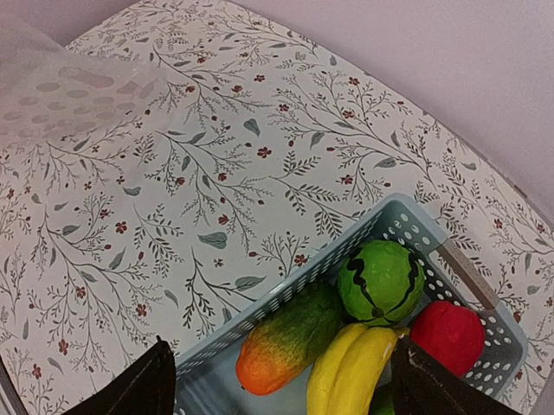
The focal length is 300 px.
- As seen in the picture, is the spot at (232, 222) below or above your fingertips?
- above
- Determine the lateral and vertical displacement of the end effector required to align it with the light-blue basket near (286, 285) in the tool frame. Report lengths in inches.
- right: 0.2 inches, down: 2.3 inches
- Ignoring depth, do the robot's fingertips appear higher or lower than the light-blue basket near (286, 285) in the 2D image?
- lower
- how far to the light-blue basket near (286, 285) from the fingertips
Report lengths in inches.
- 4.7 inches
